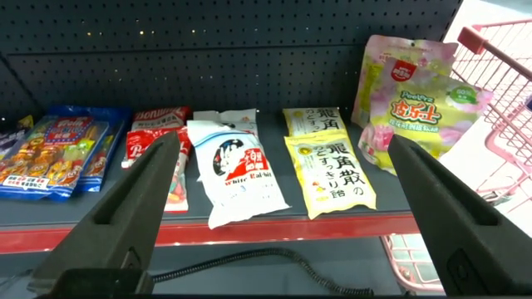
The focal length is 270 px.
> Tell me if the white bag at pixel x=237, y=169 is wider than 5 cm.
Yep
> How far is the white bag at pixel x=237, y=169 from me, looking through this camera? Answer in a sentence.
It's about 46.9 cm away.
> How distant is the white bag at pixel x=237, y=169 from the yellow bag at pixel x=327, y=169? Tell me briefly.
About 16.5 cm, straight-line.
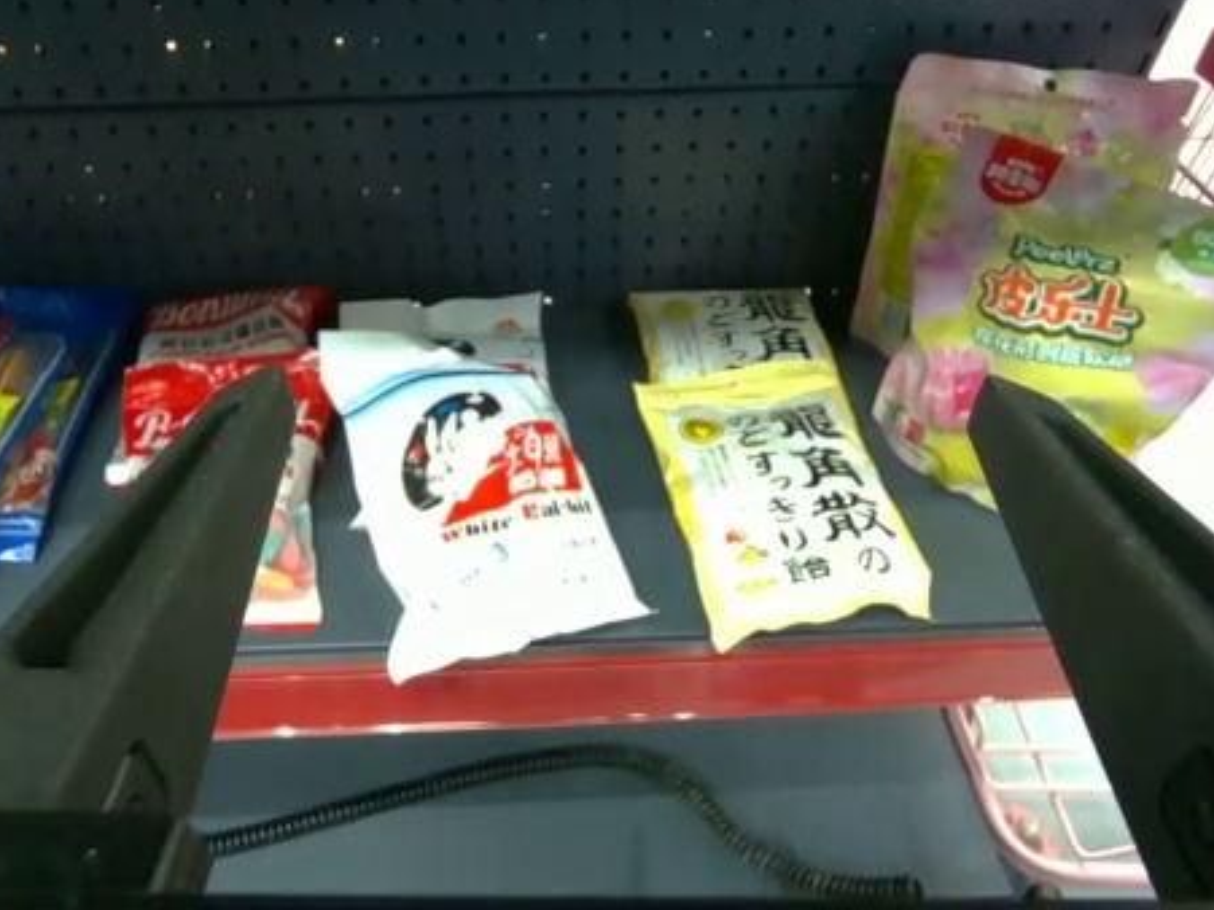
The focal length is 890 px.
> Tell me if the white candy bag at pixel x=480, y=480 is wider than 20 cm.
Nope
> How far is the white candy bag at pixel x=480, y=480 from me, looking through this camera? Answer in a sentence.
It's about 47.2 cm away.
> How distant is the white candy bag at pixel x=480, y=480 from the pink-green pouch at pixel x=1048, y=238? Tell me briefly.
About 32.0 cm, straight-line.
